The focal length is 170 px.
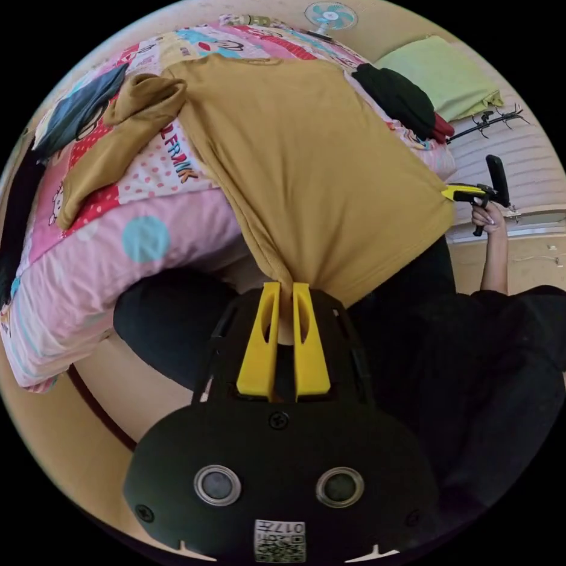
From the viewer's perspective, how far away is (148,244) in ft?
0.64

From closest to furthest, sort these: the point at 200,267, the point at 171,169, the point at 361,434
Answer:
the point at 361,434, the point at 171,169, the point at 200,267

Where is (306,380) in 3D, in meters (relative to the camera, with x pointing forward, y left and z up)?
(0.064, -0.010, -0.041)

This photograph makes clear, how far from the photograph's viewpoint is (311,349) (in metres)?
0.08

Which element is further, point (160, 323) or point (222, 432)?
point (160, 323)

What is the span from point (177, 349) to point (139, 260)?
0.14 meters

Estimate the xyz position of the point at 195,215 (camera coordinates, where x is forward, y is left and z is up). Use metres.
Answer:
(0.214, 0.124, 0.096)

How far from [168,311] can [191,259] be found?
9.1 cm

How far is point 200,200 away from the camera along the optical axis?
21.1 cm

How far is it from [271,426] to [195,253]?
263mm

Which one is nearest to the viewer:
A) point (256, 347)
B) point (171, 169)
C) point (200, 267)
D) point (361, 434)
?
point (361, 434)

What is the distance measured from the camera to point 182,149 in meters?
0.19

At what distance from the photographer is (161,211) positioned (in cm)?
19.1

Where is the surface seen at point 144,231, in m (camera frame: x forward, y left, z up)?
(0.186, 0.193, 0.073)

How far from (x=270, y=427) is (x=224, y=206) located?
25.4 cm

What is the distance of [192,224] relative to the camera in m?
0.22

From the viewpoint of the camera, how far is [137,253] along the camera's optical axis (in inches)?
7.51

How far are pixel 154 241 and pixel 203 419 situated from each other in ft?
0.80

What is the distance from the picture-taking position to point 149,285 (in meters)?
0.23

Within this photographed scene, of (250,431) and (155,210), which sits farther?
(155,210)

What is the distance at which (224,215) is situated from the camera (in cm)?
23.2

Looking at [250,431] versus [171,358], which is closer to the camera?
[250,431]

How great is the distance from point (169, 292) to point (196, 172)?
0.605ft
